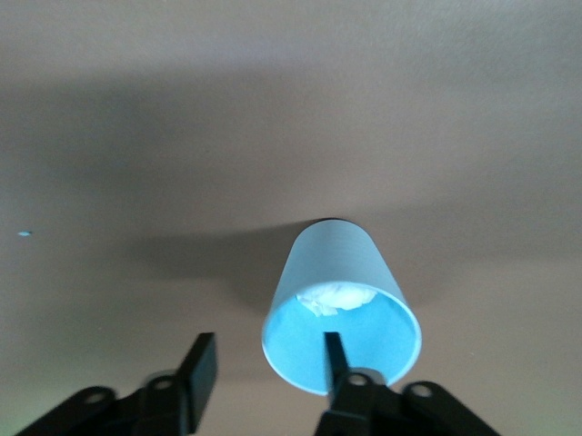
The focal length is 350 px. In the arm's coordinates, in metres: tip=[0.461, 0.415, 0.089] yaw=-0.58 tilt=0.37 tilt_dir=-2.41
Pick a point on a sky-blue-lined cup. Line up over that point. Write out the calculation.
Sky-blue-lined cup: at (334, 252)
Spot straight below the gripper: (272, 335)
Gap right in the picture ≈ 0.030 m
Gap up in the picture ≈ 0.024 m
Picture right, in the arm's axes = (cos(yaw), sin(yaw)) = (cos(-0.58), sin(-0.58)) = (0.836, -0.548)
Picture up, in the arm's axes = (-sin(yaw), cos(yaw)) = (0.548, 0.836)
Move = gap right × picture right + gap up × picture up = 0.030 × (0.836, -0.548) + 0.024 × (0.548, 0.836) = (0.038, 0.004) m
New position = tip + move = (0.461, 0.415) + (0.038, 0.004) = (0.499, 0.419) m
Length of the move = √(0.038² + 0.004²) = 0.038 m
Lined up to begin with (within 0.02 m)? 0.038 ≥ 0.02, so no
